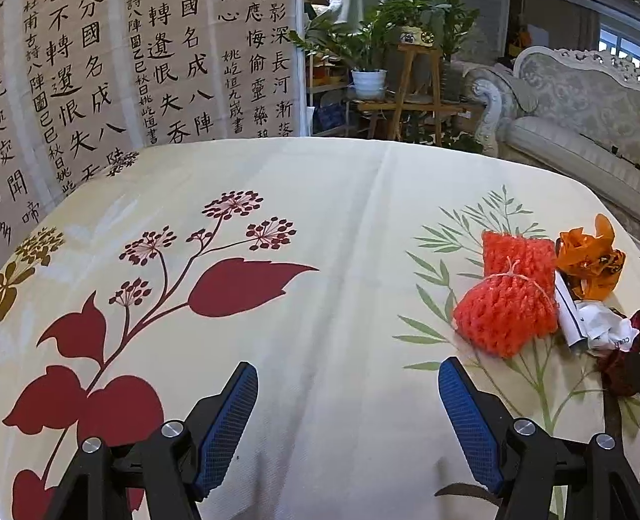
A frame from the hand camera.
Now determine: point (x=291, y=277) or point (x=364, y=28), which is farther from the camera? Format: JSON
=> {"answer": "point (x=364, y=28)"}
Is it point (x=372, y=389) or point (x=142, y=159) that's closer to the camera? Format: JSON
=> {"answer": "point (x=372, y=389)"}
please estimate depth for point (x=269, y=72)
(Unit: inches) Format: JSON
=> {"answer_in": 36.7}
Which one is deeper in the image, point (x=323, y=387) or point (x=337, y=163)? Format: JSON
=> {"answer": "point (x=337, y=163)"}
